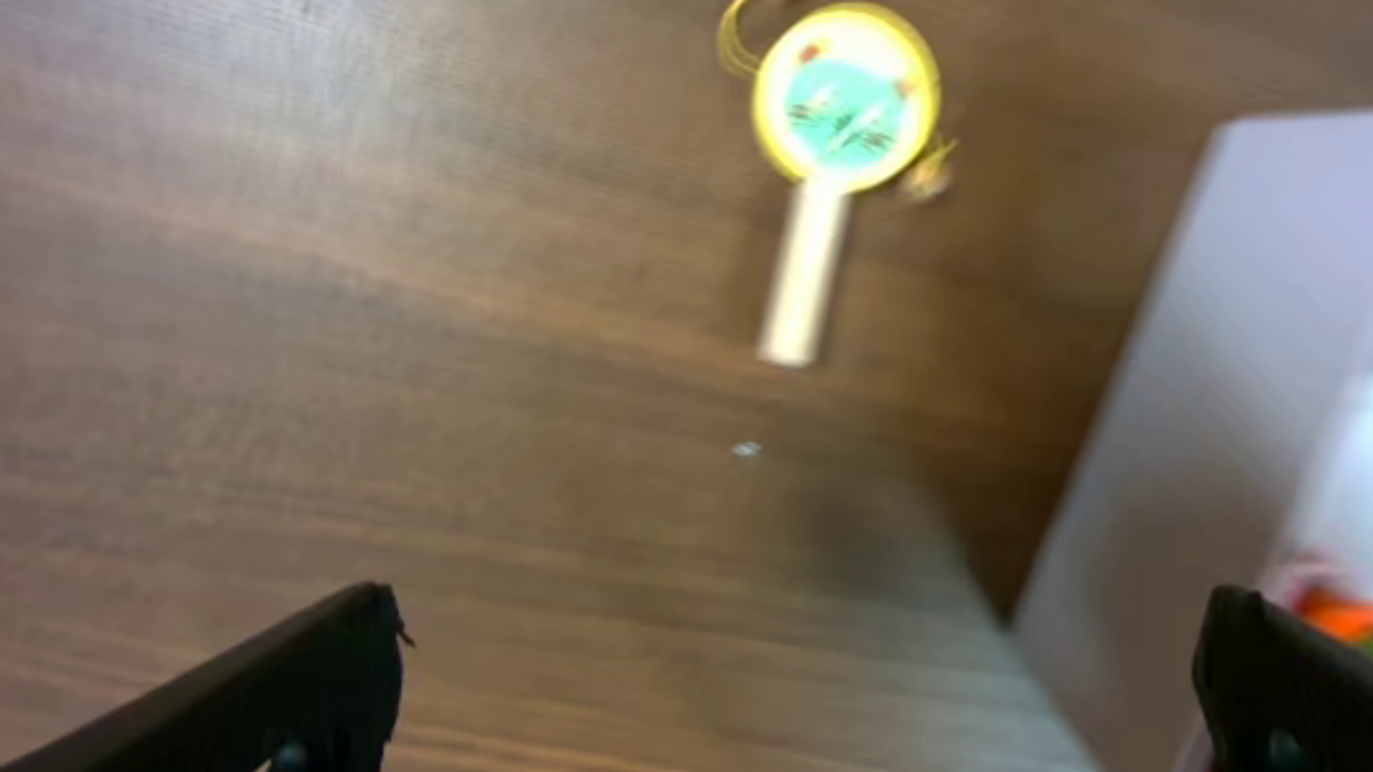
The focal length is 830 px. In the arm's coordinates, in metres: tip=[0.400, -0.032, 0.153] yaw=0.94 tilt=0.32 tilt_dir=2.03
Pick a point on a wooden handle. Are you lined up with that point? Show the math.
Wooden handle: at (798, 295)
Going straight down, the gripper lands at: (721, 347)
Gap right in the image ≈ 0.021 m
Gap up in the image ≈ 0.019 m
Image right, in the arm's axes = (cos(yaw), sin(yaw)) = (cos(0.94), sin(0.94)) = (0.590, 0.808)
Image up, in the arm's axes = (-sin(yaw), cos(yaw)) = (-0.808, 0.590)
Move = gap right × image right + gap up × image up = 0.021 × (0.590, 0.808) + 0.019 × (-0.808, 0.590) = (-0.003, 0.028) m
New position = tip + move = (0.400, -0.032) + (-0.003, 0.028) = (0.397, -0.004) m
Length of the move = √((-0.003)² + 0.028²) = 0.028 m
Lined up (within 0.02 m)? 0.028 ≥ 0.02, so no
